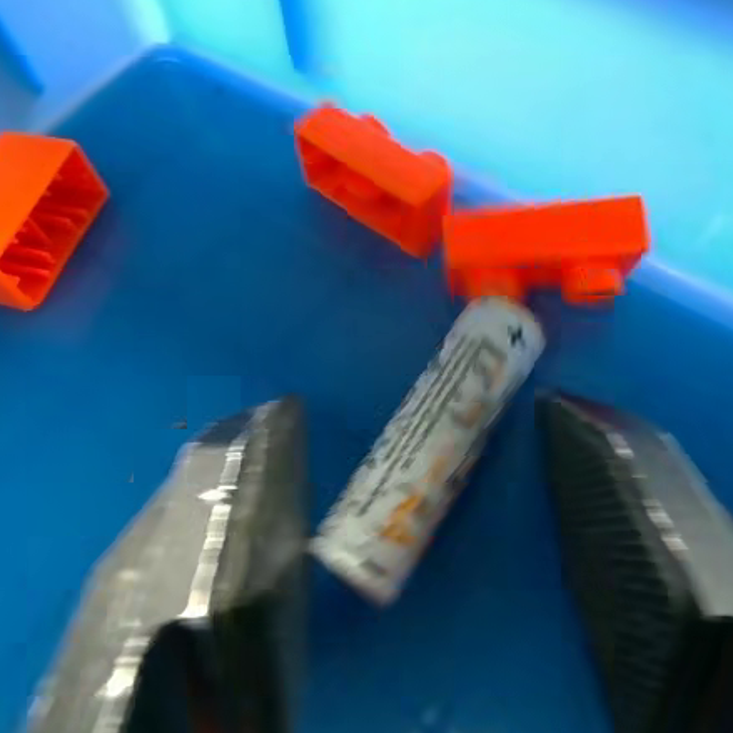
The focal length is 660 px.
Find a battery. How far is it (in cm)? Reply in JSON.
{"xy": [374, 533], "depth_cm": 8.9}
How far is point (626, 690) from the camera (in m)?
0.069
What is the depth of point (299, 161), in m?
0.138
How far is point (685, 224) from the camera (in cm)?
10.5
